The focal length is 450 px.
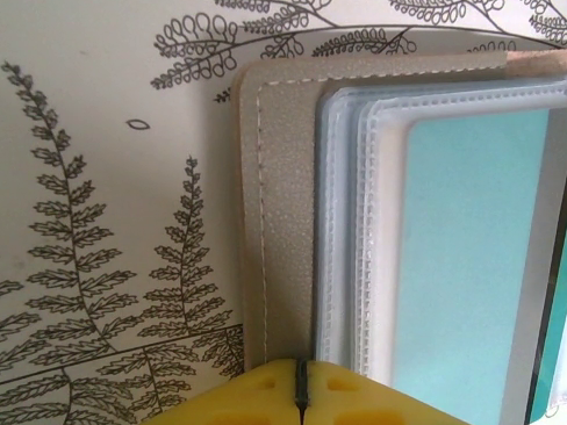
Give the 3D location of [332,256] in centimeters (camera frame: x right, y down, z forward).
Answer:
(0.9, 0.8, 8.3)

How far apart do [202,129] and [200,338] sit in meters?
0.039

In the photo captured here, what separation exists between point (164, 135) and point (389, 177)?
0.128 ft

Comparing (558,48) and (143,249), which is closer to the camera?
(143,249)

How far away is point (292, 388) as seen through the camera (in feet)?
0.249

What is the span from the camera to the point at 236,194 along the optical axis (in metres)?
0.081

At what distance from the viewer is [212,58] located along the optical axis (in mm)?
73

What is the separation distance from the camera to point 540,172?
0.307 feet

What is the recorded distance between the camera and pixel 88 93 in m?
0.067

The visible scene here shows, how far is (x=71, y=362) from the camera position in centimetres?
7.7

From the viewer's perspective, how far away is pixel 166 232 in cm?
7.8

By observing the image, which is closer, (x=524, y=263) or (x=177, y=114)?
(x=177, y=114)

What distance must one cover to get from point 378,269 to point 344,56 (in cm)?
4.0

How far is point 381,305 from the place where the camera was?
0.290 ft

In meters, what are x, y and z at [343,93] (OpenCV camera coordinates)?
(0.010, -0.020, 0.076)

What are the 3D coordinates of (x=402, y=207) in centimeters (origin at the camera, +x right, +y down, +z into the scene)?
(2.2, -0.1, 8.3)

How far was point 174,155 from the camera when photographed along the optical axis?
0.075m

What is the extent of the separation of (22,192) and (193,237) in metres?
0.027

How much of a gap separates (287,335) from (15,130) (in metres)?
0.057

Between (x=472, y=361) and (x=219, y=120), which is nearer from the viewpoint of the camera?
(x=219, y=120)
